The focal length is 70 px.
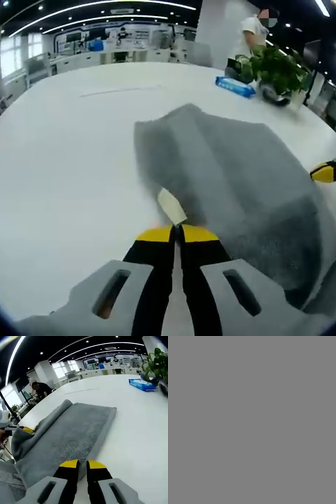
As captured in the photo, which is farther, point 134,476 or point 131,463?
point 131,463

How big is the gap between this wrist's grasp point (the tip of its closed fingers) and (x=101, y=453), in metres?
0.03

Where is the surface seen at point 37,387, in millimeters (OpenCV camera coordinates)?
(-1231, -898, 1561)

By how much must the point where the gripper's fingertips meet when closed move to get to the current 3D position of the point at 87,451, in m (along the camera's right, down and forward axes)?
(0.000, -0.003, 0.009)

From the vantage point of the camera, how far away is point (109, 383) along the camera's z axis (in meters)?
0.47

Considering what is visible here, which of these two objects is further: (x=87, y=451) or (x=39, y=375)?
(x=39, y=375)

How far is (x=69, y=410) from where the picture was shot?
11.20 inches

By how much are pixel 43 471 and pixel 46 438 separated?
0.360ft

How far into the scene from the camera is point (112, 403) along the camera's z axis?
0.26 meters

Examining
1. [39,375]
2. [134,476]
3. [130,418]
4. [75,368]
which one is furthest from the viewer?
[75,368]

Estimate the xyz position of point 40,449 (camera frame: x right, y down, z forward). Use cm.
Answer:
(-12.1, 8.2, 16.8)

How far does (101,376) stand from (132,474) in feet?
3.35

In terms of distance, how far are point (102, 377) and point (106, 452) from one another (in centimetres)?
83.9

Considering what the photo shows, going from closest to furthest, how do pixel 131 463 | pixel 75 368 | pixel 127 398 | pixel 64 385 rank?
pixel 131 463, pixel 127 398, pixel 64 385, pixel 75 368

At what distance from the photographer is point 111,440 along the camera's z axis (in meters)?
0.15

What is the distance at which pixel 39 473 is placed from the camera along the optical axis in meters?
0.11

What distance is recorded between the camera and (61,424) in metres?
0.23

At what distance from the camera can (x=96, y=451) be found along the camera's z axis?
0.427 feet

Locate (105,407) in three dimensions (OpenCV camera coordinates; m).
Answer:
(0.069, -0.040, 0.226)

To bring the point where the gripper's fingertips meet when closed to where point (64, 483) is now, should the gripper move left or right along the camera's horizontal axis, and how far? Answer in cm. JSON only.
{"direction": "left", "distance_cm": 2.4}

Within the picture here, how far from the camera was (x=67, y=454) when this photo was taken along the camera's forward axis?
0.458 ft

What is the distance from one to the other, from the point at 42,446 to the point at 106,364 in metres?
3.29

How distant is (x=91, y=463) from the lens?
8.8cm

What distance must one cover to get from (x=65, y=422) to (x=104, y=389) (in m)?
0.31

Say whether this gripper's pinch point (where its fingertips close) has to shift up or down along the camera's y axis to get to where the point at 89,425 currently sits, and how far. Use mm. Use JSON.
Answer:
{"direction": "up", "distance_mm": 49}

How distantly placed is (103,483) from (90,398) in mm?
345

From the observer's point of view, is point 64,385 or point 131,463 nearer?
point 131,463
